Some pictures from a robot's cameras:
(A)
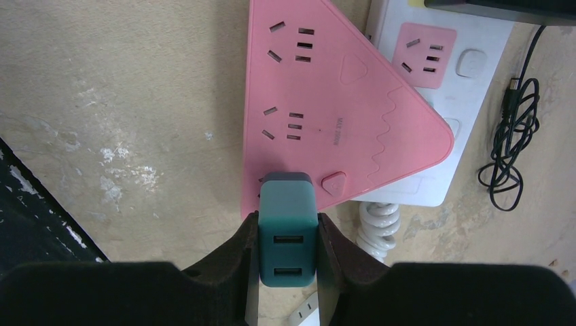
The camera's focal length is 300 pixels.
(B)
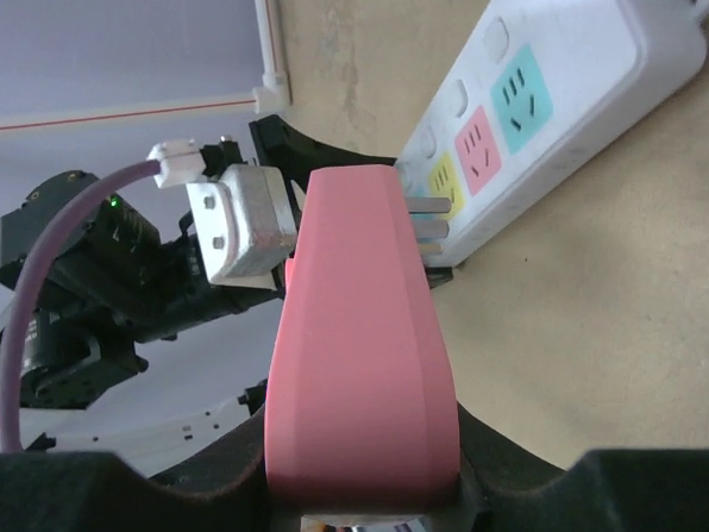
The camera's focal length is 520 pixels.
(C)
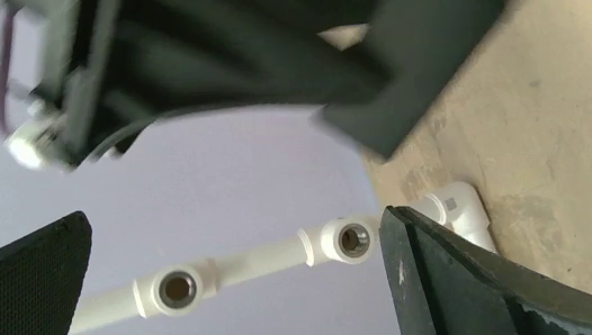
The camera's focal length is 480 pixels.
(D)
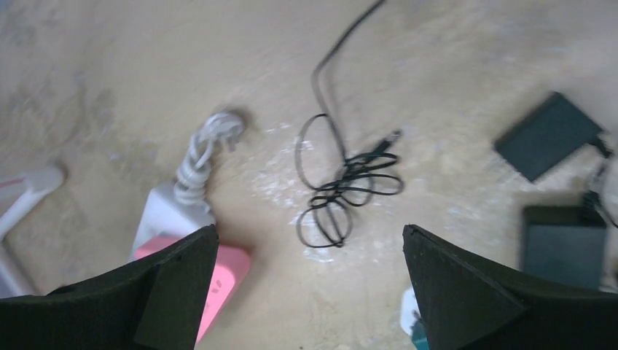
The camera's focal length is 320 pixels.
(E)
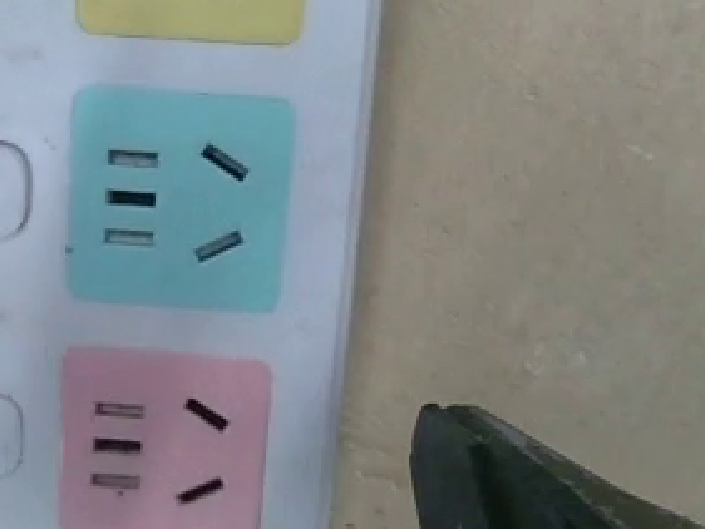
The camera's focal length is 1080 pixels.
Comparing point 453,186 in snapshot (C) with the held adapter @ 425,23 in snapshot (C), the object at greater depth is point 453,186 in snapshot (C).
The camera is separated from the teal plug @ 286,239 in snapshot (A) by 0.12m.
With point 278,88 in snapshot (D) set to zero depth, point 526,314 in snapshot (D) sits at -0.22m.
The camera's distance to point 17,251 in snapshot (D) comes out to 0.64m.
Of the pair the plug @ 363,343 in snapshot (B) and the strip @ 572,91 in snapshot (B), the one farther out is the strip.
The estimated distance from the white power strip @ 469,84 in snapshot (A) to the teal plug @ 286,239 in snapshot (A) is 0.15m.
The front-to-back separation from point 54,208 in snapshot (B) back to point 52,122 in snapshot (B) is 0.34m.
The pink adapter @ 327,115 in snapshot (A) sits 0.16m from the camera.
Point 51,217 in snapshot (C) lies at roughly 0.60m from the camera.
